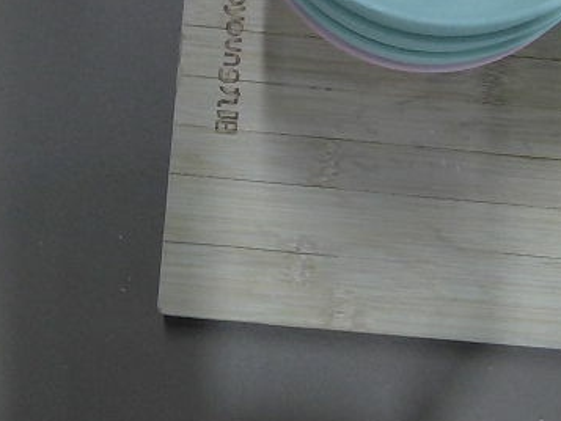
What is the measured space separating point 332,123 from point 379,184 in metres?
0.035

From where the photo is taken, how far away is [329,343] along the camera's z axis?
0.343 metres

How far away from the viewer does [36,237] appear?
0.352 meters

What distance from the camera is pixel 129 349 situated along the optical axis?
35.0 centimetres

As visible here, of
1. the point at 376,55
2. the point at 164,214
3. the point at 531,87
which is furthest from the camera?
the point at 164,214

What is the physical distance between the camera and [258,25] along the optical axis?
326mm

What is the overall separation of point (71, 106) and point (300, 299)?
141mm

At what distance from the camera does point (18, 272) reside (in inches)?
13.89

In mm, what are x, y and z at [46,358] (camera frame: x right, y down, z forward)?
(-110, 70, 354)

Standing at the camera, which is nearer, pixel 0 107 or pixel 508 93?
pixel 508 93

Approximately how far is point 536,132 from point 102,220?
205mm

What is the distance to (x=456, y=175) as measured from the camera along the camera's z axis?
0.323 metres

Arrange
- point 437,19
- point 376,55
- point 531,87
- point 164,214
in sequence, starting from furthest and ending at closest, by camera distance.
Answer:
point 164,214 → point 531,87 → point 376,55 → point 437,19

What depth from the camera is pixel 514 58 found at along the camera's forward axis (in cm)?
31.9

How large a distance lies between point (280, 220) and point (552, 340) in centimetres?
13.5

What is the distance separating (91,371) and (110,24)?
0.537 ft

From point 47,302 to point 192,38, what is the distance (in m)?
0.141

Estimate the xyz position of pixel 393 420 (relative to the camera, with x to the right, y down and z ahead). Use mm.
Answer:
(53, 99, 343)

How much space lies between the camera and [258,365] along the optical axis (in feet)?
1.136

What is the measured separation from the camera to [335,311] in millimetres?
329

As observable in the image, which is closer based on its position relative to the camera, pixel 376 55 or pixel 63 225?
pixel 376 55

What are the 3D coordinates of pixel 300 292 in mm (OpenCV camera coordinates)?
(9, 37, 330)
